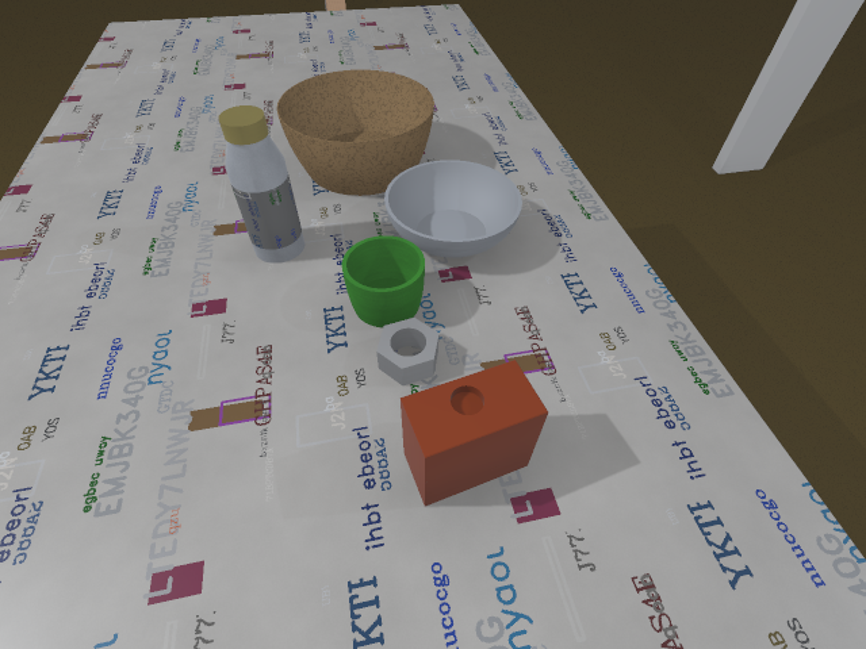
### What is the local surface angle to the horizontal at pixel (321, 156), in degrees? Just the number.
80

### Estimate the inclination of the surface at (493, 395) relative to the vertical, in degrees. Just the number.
90

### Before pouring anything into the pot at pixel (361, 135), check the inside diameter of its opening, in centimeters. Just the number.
14

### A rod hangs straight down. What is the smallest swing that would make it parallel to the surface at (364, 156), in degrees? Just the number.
8

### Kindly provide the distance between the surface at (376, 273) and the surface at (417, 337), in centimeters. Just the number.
7

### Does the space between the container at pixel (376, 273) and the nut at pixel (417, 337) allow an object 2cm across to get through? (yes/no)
No

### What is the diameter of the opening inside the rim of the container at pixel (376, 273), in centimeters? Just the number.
5

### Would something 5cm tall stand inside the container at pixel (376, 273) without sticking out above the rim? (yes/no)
No

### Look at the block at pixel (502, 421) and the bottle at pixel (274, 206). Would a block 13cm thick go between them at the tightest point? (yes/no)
Yes

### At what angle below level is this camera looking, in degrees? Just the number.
50

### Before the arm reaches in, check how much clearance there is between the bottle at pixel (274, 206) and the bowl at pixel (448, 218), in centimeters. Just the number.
7

